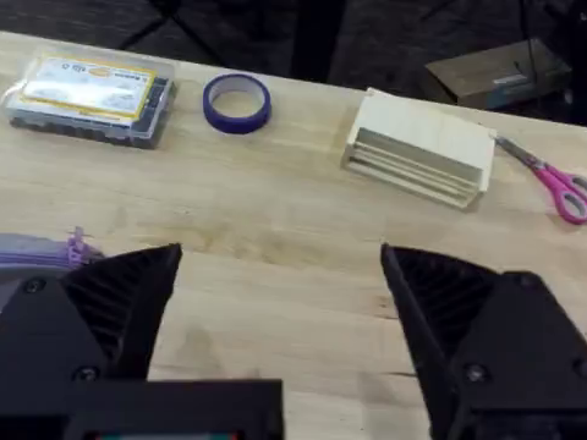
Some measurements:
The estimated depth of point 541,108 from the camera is 85 in.
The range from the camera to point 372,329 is 20 in.
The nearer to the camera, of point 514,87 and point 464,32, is point 514,87.
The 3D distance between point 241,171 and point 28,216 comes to 10 in.
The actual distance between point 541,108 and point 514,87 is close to 9 in.
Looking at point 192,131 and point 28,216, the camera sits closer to point 28,216.
